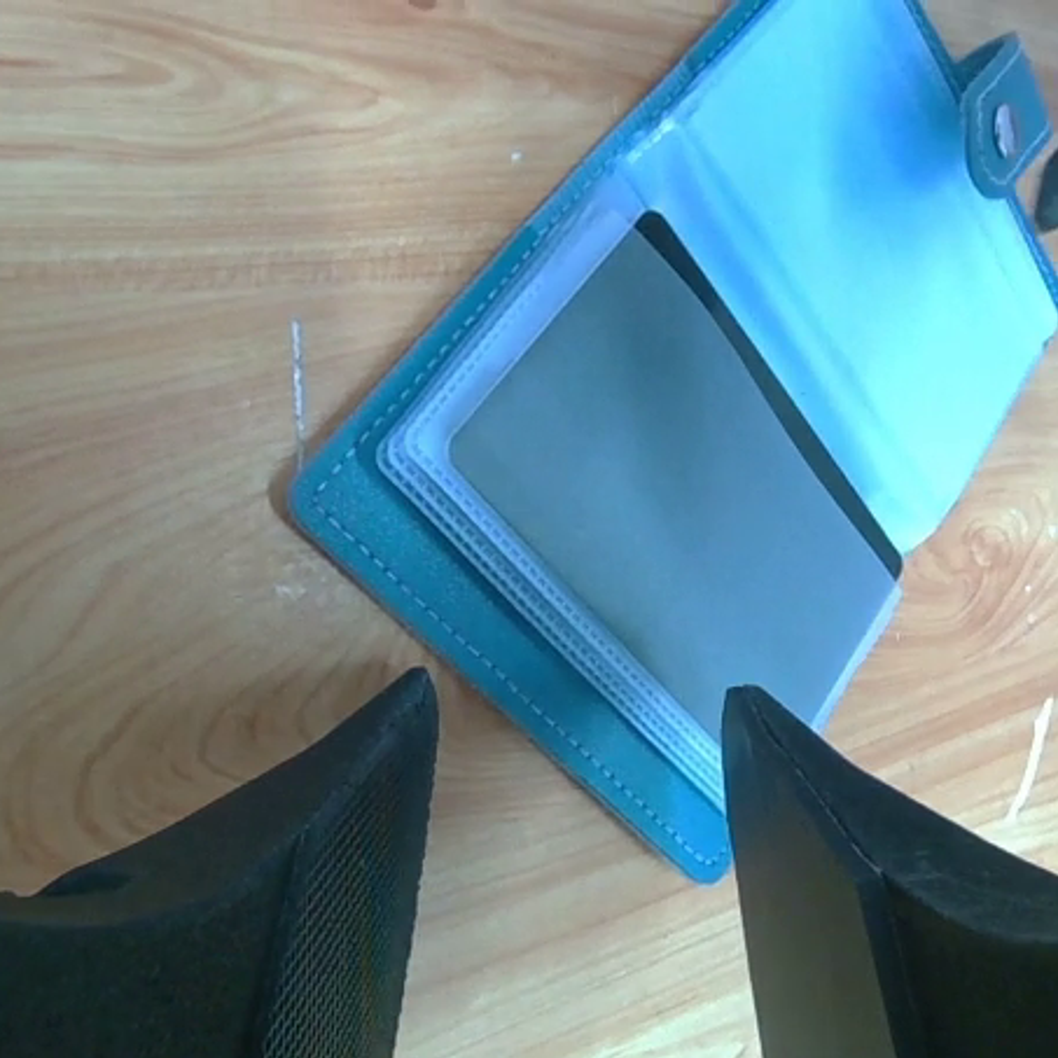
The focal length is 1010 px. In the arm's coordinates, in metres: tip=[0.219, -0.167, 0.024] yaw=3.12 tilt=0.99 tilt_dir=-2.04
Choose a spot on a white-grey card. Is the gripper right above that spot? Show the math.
White-grey card: pixel (627, 454)
Spot straight below the gripper: (550, 689)
Gap right in the image ≈ 0.009 m
Gap up in the image ≈ 0.036 m
Image right, in the arm's axes = (cos(yaw), sin(yaw)) = (cos(3.12), sin(3.12)) = (-1.000, 0.022)
Image up, in the arm's axes = (-sin(yaw), cos(yaw)) = (-0.022, -1.000)
Move = gap right × image right + gap up × image up = 0.009 × (-1.000, 0.022) + 0.036 × (-0.022, -1.000) = (-0.010, -0.036) m
New position = tip + move = (0.219, -0.167) + (-0.010, -0.036) = (0.209, -0.203) m
Distance to move = √((-0.010)² + (-0.036)²) = 0.037 m
Lined up (within 0.02 m)? 0.037 ≥ 0.02, so no
